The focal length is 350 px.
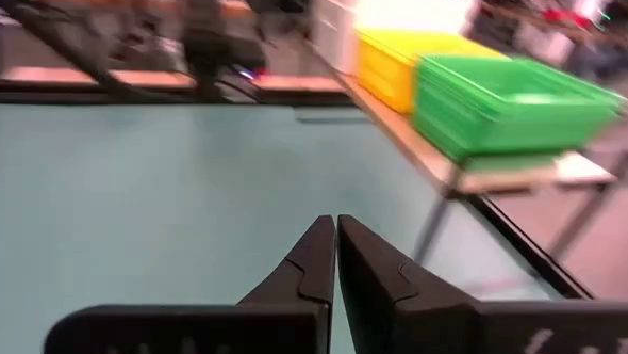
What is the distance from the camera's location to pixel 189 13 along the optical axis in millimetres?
557

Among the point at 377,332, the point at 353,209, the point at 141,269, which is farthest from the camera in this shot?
the point at 353,209

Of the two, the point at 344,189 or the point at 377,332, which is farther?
the point at 344,189

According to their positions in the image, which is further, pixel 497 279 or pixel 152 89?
pixel 152 89

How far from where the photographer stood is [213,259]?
0.365m

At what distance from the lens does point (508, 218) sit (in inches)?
18.98

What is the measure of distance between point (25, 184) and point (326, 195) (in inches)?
14.72

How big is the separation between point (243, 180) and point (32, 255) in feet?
0.801

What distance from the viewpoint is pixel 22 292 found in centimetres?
30.1

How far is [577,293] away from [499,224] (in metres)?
0.118

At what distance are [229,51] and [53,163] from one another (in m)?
0.318

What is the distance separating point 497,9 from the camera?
320.4cm

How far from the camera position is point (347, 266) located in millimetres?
89

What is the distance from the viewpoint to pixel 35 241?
0.347 meters

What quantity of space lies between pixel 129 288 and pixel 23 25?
0.461m

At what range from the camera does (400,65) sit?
1.181ft

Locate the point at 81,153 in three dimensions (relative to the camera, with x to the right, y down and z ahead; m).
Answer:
(-0.325, -0.034, 0.478)

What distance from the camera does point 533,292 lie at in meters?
0.397

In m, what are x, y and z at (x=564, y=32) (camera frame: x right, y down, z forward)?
(1.947, -1.121, 2.692)

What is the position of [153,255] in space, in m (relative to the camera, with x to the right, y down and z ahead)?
(-0.166, 0.081, 0.357)

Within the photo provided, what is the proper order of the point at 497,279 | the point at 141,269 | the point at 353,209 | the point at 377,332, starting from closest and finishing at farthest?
the point at 377,332 → the point at 141,269 → the point at 497,279 → the point at 353,209

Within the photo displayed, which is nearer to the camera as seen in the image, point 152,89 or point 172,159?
point 172,159

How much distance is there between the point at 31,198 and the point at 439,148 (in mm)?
452
